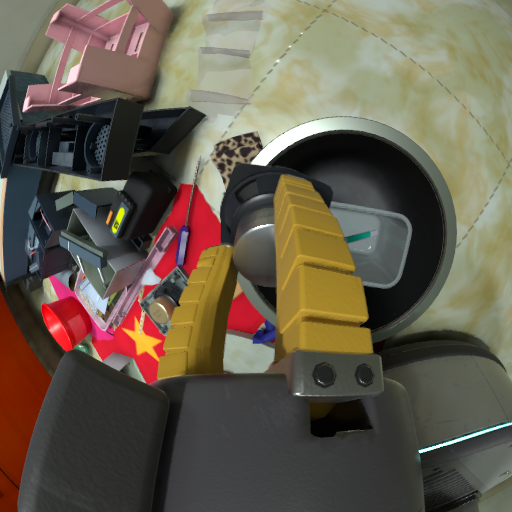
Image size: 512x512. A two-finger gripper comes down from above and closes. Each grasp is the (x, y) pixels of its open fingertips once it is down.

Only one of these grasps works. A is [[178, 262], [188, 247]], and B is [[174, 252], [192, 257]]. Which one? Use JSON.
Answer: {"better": "B", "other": "too_narrow"}

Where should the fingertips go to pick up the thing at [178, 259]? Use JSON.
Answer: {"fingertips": [[180, 224], [195, 237]]}

